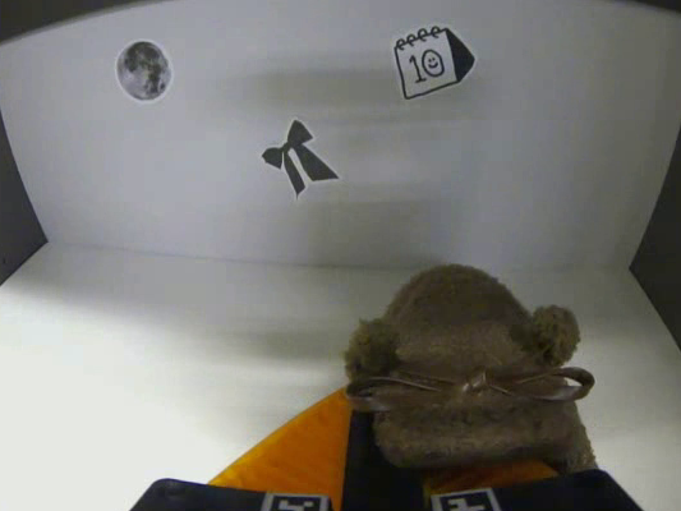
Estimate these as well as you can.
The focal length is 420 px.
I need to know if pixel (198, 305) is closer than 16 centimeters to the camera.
No.
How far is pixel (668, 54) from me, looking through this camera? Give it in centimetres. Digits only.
15.4
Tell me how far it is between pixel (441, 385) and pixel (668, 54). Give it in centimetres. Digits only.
24.3
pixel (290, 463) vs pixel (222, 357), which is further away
pixel (222, 357)
